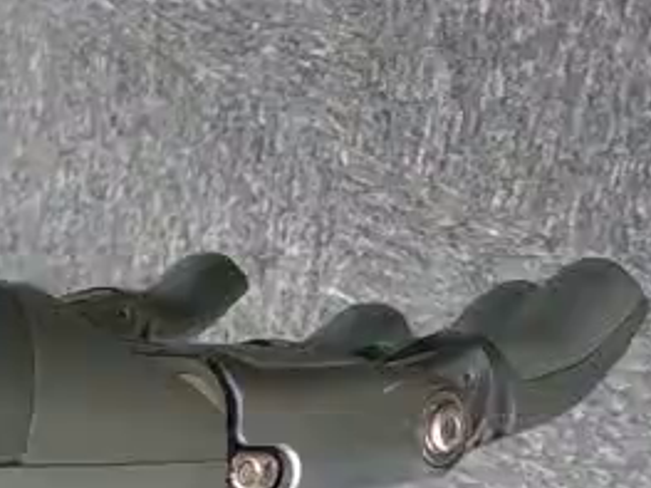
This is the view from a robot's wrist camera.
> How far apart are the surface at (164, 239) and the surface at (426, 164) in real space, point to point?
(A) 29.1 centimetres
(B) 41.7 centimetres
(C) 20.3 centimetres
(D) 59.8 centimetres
(A)
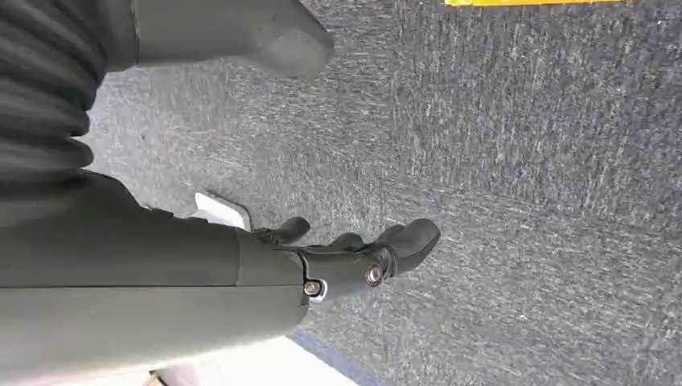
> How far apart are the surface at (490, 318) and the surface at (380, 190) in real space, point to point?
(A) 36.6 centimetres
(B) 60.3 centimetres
(A)
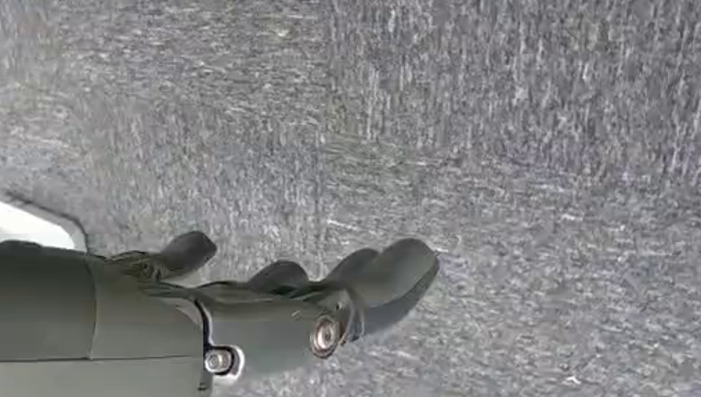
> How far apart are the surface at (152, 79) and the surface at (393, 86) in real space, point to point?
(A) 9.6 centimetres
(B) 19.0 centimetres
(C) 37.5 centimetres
(C)
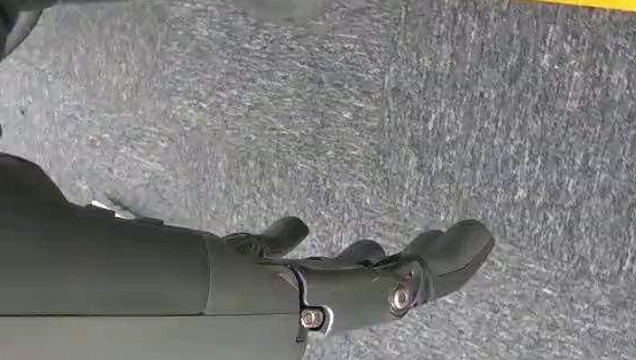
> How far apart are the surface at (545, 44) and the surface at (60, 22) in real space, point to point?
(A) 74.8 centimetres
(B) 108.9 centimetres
(B)
